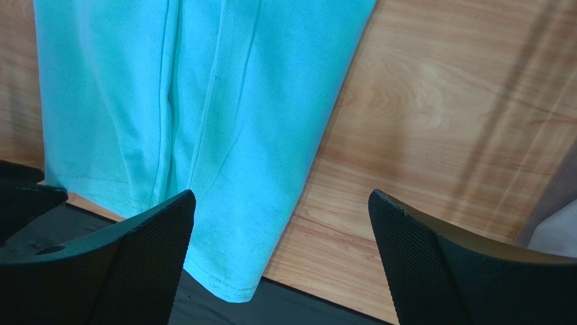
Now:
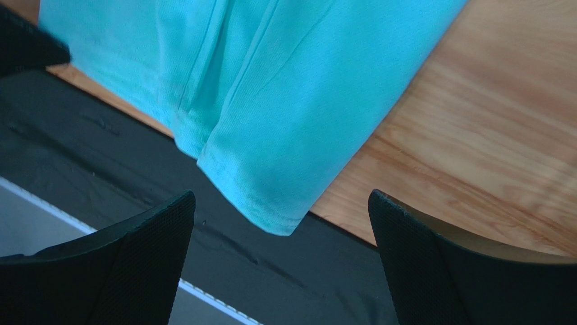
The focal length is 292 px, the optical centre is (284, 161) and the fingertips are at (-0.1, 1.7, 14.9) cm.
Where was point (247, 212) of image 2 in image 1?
[211, 289]
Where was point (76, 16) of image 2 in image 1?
[70, 161]
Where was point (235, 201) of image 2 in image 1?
[202, 281]
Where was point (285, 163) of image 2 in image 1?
[232, 247]
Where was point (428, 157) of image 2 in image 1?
[341, 226]
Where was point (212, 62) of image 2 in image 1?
[170, 180]
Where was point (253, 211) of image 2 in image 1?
[215, 287]
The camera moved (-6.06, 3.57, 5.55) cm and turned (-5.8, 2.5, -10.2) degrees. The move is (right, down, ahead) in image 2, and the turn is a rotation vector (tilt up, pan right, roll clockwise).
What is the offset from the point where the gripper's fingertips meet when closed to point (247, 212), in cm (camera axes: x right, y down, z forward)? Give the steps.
Match in image 1: (211, 289)
Lens distortion: small
With the camera's turn undone = (211, 289) rotated by (5.8, -2.5, 10.2) degrees = (182, 241)
Shift in x = 182 − 247 = -65 px
Pixels from centre = 182 − 284 = -102 px
Depth = (focal length × move right − pixels from centre × move ahead) / shift = (292 × (-6.06) − (-102) × 5.55) / (-65) = (-1769.52 − (-566.1)) / (-65) = -1203.42 / (-65) = 18.5 cm
Right of the camera = (x − centre x) × depth / focal length = (247 − 284) × 18.5 / 292 = -2.3 cm
Down from the camera = (y − centre y) × depth / focal length = (212 − 161) × 18.5 / 292 = 3.2 cm
From the fingertips = (right, down, depth) − fingertips = (-2.3, 3.2, 18.5) − (-0.1, 1.7, 14.9) = (-2.2, 1.5, 3.6) cm
Between the fingers? no
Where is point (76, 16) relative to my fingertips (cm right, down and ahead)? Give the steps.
Match in image 1: (70, 161)
Lens distortion: small
With the camera's turn undone = (70, 161) rotated by (5.8, -2.5, 10.2) degrees = (53, 90)
Shift in y = 90 − 16 = 74 px
Pixels from centre = 90 − 161 = -71 px
Depth = (focal length × move down − pixels from centre × move ahead) / shift = (292 × 3.57 − (-71) × 5.55) / 74 = (1042.44 − (-394.05)) / 74 = 1436.49 / 74 = 19.4 cm
Right of the camera ≈ -14.1 cm
Down from the camera ≈ -9.8 cm
From the fingertips = (right, down, depth) − fingertips = (-14.1, -9.8, 19.4) − (-0.1, 1.7, 14.9) = (-14.0, -11.5, 4.5) cm
Between the fingers? no
